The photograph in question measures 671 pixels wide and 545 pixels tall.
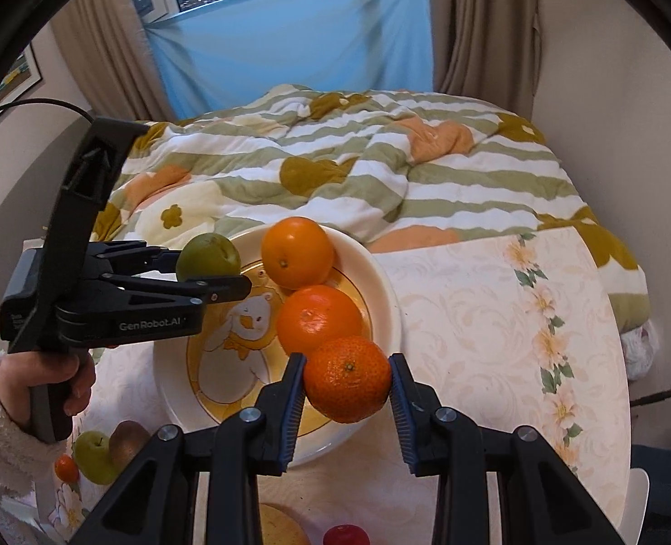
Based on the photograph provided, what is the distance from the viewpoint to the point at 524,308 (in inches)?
7.98

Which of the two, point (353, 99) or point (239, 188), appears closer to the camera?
point (239, 188)

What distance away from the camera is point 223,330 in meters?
0.228

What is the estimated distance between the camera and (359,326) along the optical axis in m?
0.183

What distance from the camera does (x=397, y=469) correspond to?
0.152m

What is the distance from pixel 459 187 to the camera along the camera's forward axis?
1.899 feet

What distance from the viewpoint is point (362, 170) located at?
21.28 inches

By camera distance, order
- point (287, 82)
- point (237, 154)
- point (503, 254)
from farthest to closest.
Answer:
point (287, 82) → point (237, 154) → point (503, 254)

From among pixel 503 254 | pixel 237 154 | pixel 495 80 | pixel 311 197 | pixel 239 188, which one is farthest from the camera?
pixel 495 80

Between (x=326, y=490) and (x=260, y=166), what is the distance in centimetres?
68.4

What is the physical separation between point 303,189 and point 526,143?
68.2 cm

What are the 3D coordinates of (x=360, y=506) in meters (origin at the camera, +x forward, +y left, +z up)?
(0.140, -0.016, -0.159)

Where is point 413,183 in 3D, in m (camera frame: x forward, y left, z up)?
(0.606, -0.177, 0.207)

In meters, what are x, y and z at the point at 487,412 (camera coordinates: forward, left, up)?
(0.163, -0.111, -0.101)

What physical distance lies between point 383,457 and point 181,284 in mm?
174

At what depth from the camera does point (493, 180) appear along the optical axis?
57.1 centimetres

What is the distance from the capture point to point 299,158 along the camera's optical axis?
0.613 metres

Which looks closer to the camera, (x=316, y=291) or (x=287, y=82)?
(x=316, y=291)

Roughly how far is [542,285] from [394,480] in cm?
21.4

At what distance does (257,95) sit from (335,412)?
148.1cm

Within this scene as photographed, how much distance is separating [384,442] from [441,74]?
134.4 centimetres

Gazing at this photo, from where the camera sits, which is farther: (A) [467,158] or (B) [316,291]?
(A) [467,158]

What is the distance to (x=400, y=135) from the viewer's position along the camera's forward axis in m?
0.617
